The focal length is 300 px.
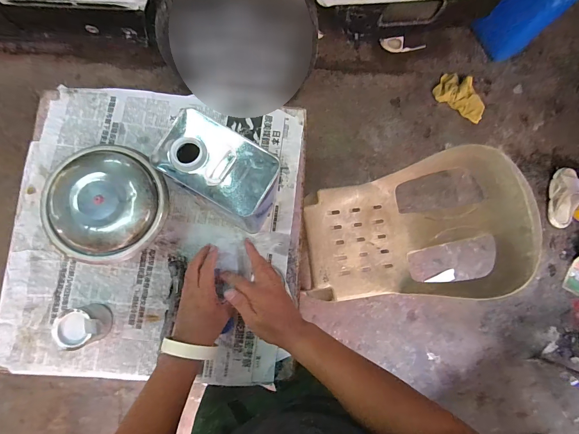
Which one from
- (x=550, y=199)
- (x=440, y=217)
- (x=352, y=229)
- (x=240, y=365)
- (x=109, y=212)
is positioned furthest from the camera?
(x=550, y=199)

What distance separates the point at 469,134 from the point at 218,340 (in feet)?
5.461

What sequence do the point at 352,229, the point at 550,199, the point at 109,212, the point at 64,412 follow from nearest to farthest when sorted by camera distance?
the point at 109,212, the point at 352,229, the point at 64,412, the point at 550,199

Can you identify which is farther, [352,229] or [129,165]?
[352,229]

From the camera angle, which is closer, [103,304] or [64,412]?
[103,304]

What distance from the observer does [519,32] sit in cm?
147.8

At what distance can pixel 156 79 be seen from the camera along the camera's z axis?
1.602 m

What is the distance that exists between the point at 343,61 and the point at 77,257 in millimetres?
1570

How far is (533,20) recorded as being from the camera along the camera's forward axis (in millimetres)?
1416

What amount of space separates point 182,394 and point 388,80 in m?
1.695

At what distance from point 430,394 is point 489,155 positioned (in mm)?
1169

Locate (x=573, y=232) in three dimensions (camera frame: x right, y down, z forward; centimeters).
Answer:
(136.7, 7.2, 146.7)

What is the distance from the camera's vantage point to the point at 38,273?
0.636 m

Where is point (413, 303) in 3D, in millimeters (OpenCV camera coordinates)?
(579, 407, 1426)

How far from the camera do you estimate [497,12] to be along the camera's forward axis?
1.449 meters

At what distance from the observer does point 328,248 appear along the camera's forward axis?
101.6 centimetres

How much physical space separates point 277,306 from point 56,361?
1.610 feet

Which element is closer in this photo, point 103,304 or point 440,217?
point 103,304

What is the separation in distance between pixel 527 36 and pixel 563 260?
3.613ft

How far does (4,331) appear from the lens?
61.9cm

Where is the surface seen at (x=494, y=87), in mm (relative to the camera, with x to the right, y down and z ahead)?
(1092, -691, 1625)

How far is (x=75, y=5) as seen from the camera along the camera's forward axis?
3.460 feet

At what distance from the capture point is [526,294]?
1.551 meters
